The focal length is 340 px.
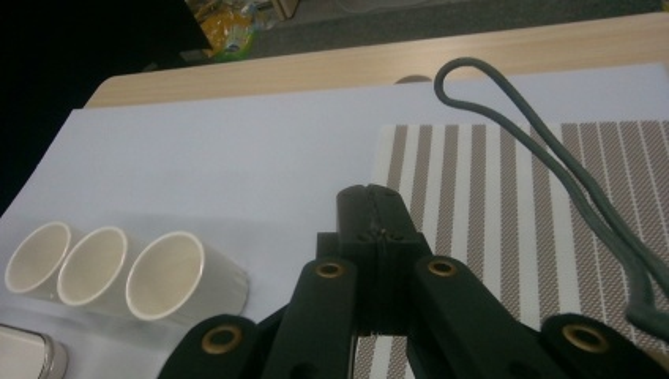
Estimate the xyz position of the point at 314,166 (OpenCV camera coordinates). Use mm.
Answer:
(-19, -23, 332)

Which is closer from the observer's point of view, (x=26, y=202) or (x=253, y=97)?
(x=253, y=97)

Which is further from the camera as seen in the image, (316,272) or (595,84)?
(595,84)

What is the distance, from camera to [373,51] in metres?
0.42

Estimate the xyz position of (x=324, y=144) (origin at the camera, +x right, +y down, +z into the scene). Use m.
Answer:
(-0.010, -0.046, 0.343)

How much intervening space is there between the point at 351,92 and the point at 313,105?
0.142ft

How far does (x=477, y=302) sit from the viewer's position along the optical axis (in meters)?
0.06

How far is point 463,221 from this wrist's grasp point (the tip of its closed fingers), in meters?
0.17

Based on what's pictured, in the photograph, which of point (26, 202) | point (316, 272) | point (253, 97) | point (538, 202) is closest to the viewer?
point (316, 272)

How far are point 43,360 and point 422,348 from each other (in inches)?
13.87

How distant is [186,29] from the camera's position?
54.69 inches

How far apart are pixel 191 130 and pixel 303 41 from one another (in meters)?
1.35

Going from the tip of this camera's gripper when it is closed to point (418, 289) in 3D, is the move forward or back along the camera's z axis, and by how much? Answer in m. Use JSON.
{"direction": "back", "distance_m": 0.043}

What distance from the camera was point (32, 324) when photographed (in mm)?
338

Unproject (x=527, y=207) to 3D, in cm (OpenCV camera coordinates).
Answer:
(14.3, 1.3, 25.2)

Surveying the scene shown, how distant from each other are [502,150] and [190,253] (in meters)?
0.26

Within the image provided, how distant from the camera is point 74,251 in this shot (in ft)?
0.90

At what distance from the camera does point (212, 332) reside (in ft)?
0.19

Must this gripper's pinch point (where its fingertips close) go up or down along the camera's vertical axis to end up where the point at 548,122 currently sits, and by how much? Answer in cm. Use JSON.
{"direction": "up", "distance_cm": 6.3}

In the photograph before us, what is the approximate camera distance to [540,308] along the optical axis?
21.8 cm

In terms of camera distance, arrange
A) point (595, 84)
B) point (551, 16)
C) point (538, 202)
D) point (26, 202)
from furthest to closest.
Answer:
point (551, 16), point (26, 202), point (595, 84), point (538, 202)

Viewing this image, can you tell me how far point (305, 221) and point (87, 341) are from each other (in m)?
0.23

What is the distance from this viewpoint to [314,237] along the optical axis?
11.54 inches

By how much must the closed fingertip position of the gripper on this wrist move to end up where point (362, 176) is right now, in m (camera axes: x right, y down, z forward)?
(0.016, -0.019, 0.197)

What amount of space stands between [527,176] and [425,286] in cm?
23.9

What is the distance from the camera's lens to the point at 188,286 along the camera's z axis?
287 millimetres

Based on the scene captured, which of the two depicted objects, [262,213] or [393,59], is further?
[393,59]
